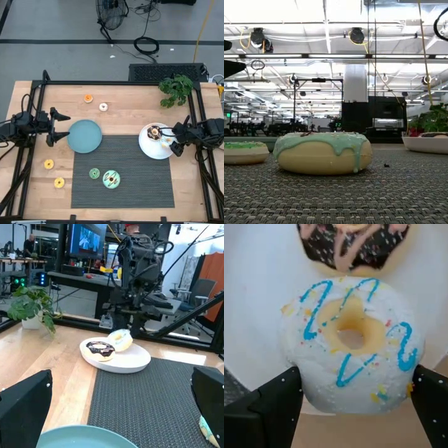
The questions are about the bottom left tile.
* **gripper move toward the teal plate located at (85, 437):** Left: 1.3 inches / down: 6.8 inches / forward: 4.8 inches
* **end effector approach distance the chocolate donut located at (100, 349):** 15.3 inches
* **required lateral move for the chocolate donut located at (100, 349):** Left
